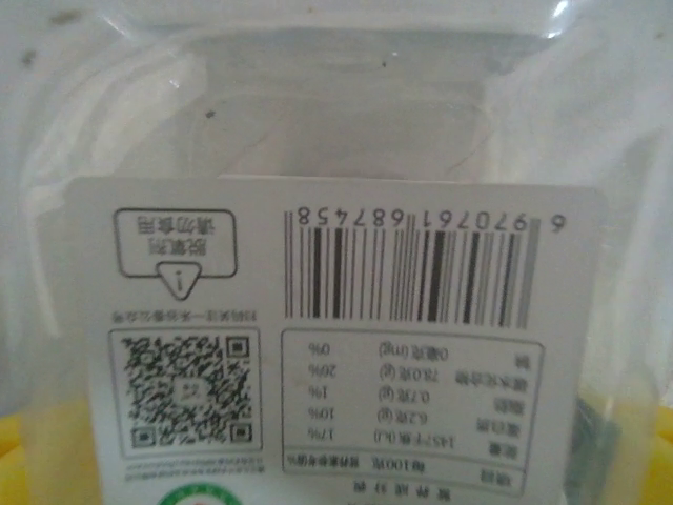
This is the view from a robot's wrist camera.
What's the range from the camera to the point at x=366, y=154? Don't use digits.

Ten centimetres

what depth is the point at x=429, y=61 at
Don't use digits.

Nine centimetres

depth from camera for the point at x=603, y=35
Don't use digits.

Nine centimetres

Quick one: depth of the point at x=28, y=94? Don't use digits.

Ten centimetres

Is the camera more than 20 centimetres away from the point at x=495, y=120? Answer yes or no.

No

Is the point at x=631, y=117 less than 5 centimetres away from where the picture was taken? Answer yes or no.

No

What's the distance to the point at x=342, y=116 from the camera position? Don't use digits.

Nine centimetres

